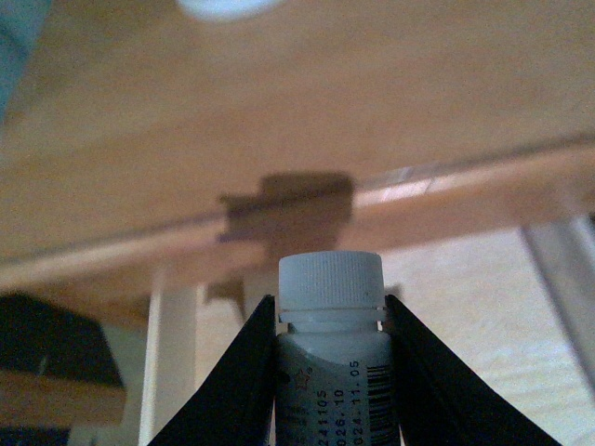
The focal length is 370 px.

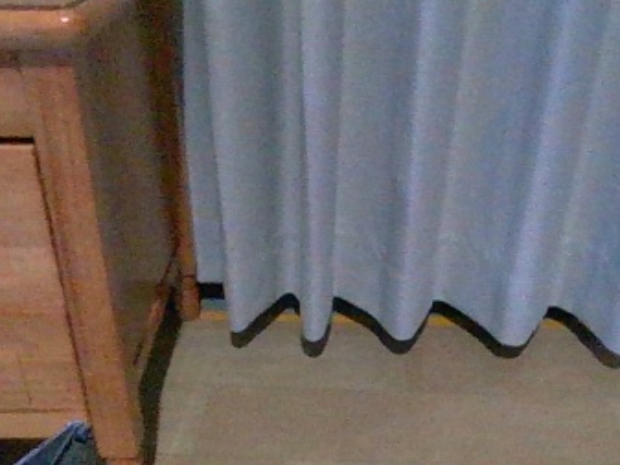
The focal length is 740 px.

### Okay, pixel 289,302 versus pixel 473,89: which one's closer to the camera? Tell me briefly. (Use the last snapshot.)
Pixel 473,89, by the look of it.

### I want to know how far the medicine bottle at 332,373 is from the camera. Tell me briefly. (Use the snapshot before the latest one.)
Somewhere near 76 mm.

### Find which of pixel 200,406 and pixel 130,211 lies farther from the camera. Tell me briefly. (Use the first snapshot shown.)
Pixel 130,211.

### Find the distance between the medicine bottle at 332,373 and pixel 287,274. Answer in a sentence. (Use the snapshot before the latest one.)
I'd say 24 mm.

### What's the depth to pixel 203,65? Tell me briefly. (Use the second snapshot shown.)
Close to 869 mm.

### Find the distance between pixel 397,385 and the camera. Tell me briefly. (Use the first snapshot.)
Roughly 87 mm from the viewpoint.

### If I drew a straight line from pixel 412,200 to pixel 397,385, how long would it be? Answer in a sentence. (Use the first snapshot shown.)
That's roughly 106 mm.

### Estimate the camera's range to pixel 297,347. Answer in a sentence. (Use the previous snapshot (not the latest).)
I'd say 79 mm.

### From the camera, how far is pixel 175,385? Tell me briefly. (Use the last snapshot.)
Looks like 945 mm.

